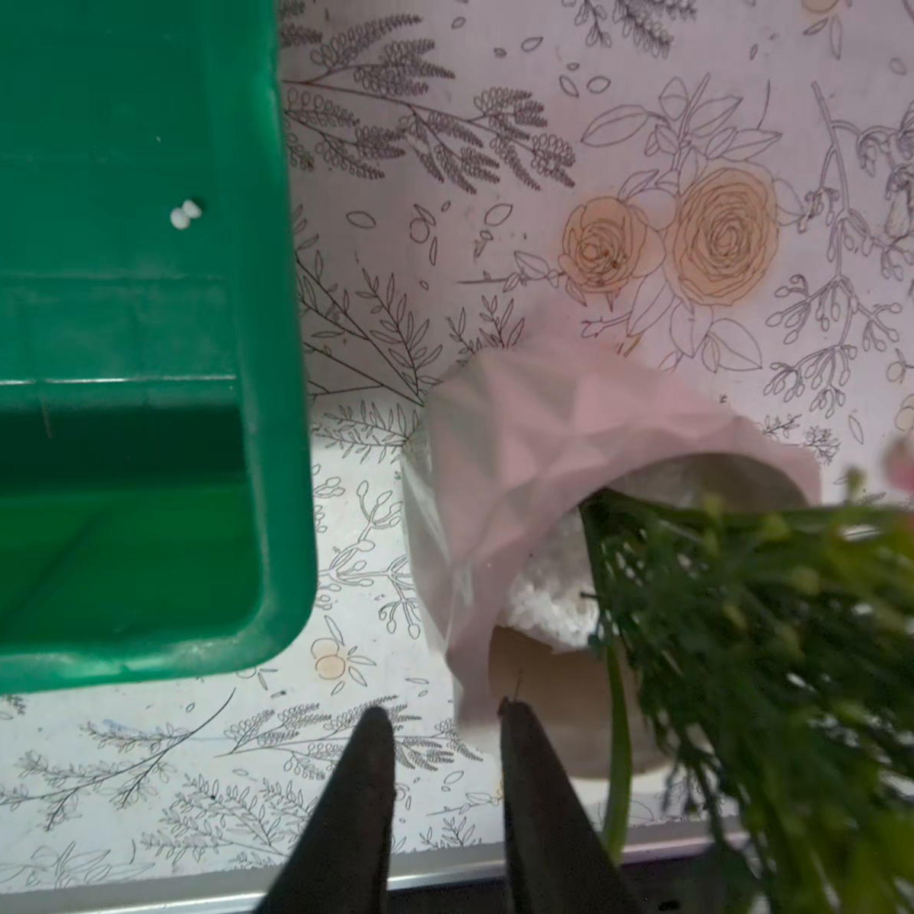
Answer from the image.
Q1. Is the leaf-print table cover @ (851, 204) on the left or right of the gripper as seen in the photo?
A1. right

Q2. Tell me the distance from the camera to the leaf-print table cover. Give it in cm. Just the number.
A2. 16.9

